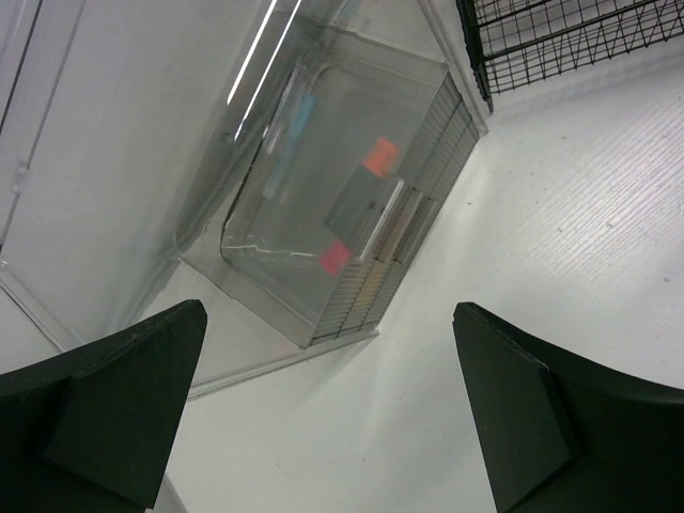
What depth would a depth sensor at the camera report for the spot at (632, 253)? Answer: 0.371 meters
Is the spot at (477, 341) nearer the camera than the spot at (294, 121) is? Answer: yes
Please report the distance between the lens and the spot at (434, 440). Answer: 0.443 meters
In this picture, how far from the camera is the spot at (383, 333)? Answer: 0.474 meters
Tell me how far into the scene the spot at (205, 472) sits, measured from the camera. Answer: 0.581 meters
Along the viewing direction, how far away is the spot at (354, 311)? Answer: 0.386 meters
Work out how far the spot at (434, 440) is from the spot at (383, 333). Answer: 0.125 meters
